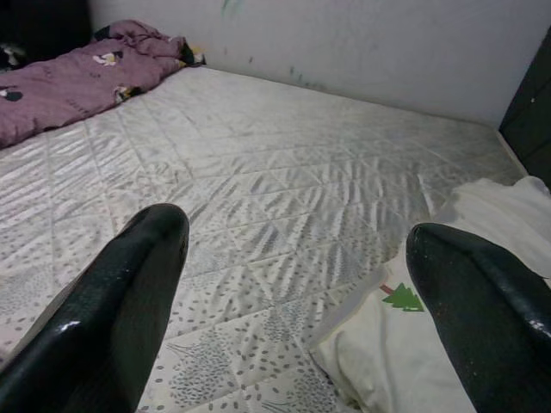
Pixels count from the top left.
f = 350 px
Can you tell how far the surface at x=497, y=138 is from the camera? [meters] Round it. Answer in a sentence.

The distance from the camera to the surface at x=497, y=138 is 1.25 m.

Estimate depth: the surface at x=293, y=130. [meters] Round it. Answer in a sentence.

From the lens, the surface at x=293, y=130 is about 1.11 m away.

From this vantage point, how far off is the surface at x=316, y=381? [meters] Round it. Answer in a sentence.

The estimated depth of the surface at x=316, y=381 from the camera is 0.45 m.

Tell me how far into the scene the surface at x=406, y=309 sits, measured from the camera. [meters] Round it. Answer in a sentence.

The surface at x=406, y=309 lies at roughly 0.41 m from the camera.

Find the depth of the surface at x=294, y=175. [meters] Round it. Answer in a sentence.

Relative to the camera, the surface at x=294, y=175 sits at a depth of 0.88 m.

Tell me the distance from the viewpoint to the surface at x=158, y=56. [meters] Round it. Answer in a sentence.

The surface at x=158, y=56 appears at a camera distance of 1.46 m.

